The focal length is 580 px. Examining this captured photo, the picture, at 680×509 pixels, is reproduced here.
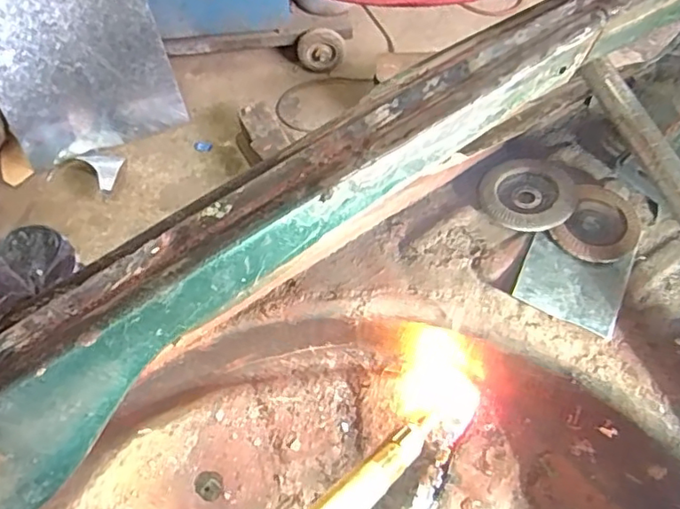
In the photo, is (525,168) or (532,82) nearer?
(532,82)

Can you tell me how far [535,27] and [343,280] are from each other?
0.272m

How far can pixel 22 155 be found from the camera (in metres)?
1.733

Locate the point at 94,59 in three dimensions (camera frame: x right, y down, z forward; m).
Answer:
(-0.697, -0.554, 1.643)

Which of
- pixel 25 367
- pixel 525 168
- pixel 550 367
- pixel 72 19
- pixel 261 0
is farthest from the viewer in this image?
pixel 261 0

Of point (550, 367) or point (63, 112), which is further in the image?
point (63, 112)

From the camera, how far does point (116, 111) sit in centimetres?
171.0

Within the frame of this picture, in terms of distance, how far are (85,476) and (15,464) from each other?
317 mm

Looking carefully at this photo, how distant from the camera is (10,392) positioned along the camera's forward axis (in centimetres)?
22.4

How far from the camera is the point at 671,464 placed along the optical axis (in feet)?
1.513

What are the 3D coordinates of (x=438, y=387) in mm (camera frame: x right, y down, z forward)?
(99, 135, 586)

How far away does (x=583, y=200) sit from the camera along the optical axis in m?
0.543

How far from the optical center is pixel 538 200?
0.548 meters

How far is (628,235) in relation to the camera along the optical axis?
20.29 inches

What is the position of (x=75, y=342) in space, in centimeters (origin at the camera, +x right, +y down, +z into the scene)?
(-10.6, 3.5, 23.0)

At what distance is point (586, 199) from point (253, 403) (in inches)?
15.18

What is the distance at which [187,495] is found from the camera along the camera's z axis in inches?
22.02

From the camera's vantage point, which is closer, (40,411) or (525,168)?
(40,411)

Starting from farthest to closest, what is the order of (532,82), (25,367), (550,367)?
(550,367)
(532,82)
(25,367)

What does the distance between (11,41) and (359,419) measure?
59.28 inches

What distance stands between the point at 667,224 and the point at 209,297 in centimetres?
46.8

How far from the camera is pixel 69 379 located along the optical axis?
0.775 feet

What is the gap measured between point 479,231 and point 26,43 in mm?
1520
